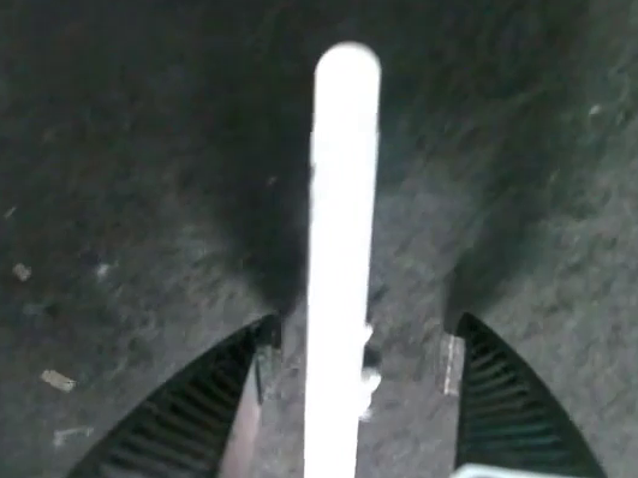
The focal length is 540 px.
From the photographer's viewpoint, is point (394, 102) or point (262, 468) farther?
point (262, 468)

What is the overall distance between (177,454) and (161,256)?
56mm

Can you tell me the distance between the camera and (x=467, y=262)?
0.443 feet

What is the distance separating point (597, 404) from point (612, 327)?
0.026 m

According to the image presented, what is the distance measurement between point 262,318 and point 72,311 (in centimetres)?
4.8

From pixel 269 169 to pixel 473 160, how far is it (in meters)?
0.046

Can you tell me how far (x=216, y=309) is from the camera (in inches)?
5.47

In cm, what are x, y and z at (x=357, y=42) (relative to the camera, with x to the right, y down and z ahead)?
(0.8, -4.1, 11.3)

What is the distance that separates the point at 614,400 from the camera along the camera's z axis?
155 millimetres

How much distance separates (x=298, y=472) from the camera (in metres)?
0.165

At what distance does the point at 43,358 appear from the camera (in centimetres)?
14.3

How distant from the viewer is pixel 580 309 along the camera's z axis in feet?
0.467

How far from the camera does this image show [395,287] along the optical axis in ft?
0.450

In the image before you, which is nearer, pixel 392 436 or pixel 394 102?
pixel 394 102

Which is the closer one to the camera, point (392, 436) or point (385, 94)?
point (385, 94)

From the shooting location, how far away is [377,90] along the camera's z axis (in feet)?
0.385

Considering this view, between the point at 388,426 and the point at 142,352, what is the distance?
2.81 inches

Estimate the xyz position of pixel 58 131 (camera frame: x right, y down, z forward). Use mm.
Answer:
(-57, -23, 119)

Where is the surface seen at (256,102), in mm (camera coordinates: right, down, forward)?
(-13, -29, 118)

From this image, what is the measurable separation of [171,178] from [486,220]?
0.244ft

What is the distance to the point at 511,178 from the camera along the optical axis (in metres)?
0.127
